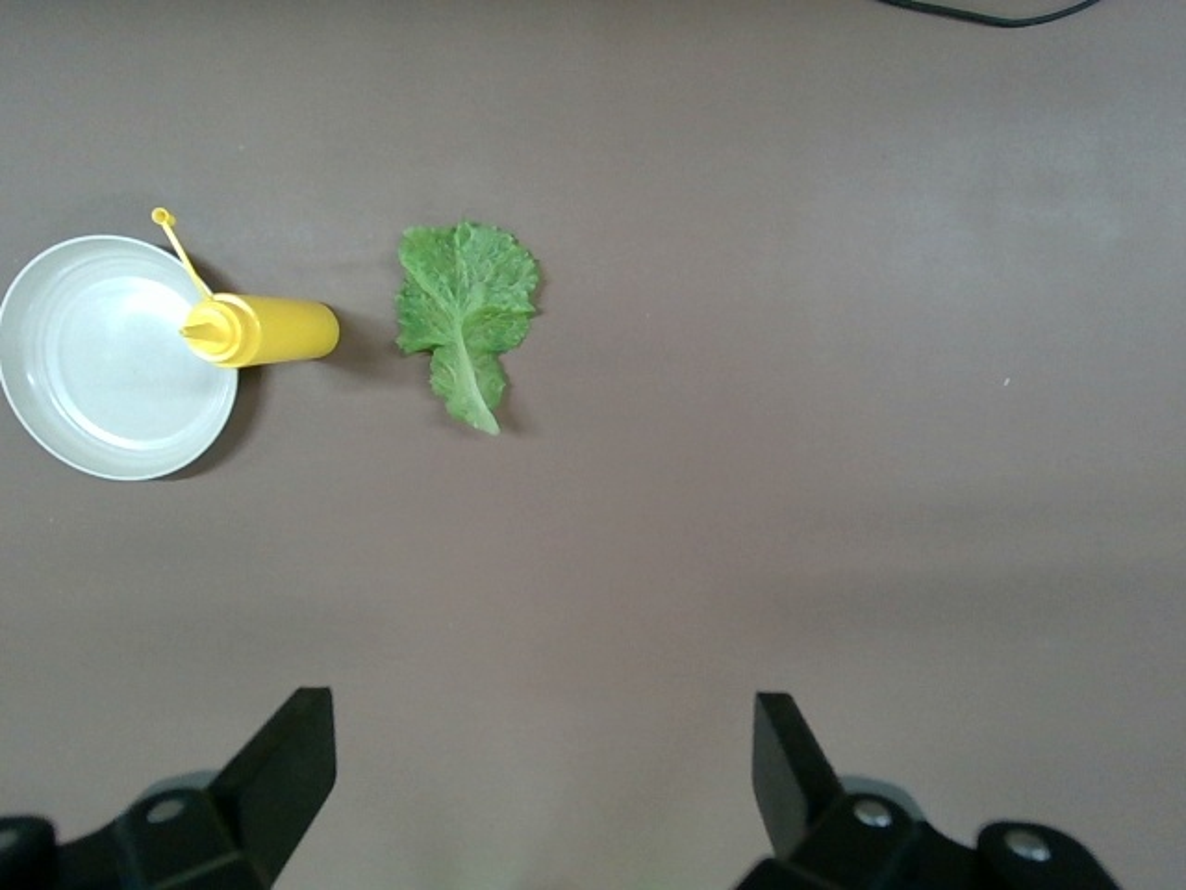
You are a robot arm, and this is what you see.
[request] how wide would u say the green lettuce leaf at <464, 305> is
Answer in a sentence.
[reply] I'd say 105 mm.
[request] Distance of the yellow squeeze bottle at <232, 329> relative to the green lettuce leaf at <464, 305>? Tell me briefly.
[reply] Roughly 177 mm in a straight line.
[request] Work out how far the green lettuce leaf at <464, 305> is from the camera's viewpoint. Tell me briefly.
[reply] Roughly 568 mm from the viewpoint.
